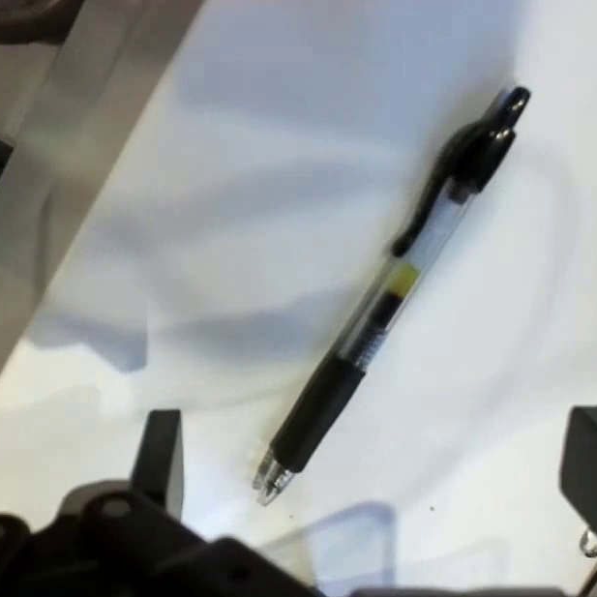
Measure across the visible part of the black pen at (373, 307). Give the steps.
True size: about 14.2 cm
Opposite edges: (257, 490), (515, 87)
Apparent size = sqrt((515 - 257)^2 + (490 - 87)^2) = 479 px
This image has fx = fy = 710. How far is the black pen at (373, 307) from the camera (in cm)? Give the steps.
Depth = focal length * true size / apparent size = 710 * 14.2 / 479 = 21.0 cm
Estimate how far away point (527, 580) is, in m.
0.343
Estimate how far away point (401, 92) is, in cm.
18.3
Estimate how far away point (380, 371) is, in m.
0.230
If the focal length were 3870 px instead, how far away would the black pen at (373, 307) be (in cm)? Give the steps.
Depth = focal length * true size / apparent size = 3870 * 14.2 / 479 = 114.7 cm
